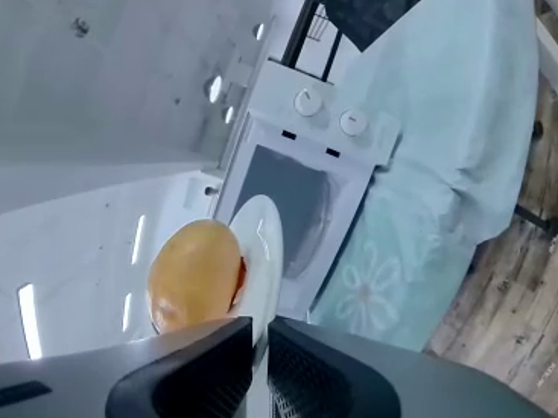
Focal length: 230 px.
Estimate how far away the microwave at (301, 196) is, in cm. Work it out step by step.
Physical span ≈ 24.3 cm
Edge pixels: (231, 159), (351, 223)
Span in pixels = √((351 - 231)² + (223 - 159)²) = 136 px
Depth = focal length × physical span / span in pixels = 230 × 24.3 / 136 = 41.1 cm
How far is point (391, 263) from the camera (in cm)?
28.9
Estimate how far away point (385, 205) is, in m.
0.344
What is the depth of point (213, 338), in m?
0.083
